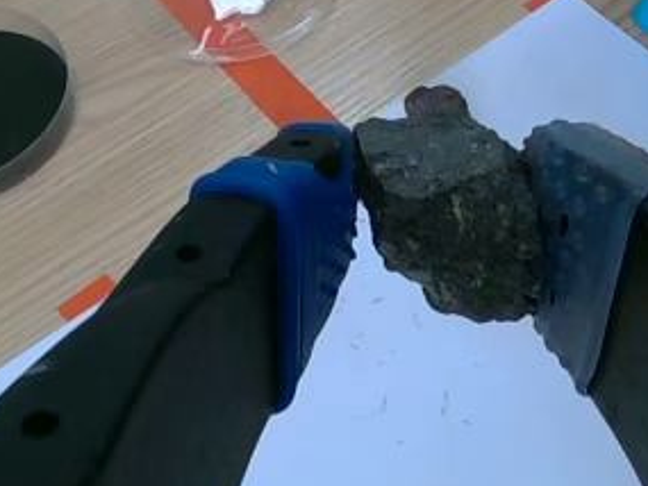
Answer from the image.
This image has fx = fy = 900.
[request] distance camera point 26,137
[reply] Around 33 cm
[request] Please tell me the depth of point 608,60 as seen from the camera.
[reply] Around 34 cm
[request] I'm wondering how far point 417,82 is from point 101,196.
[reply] Around 12 cm
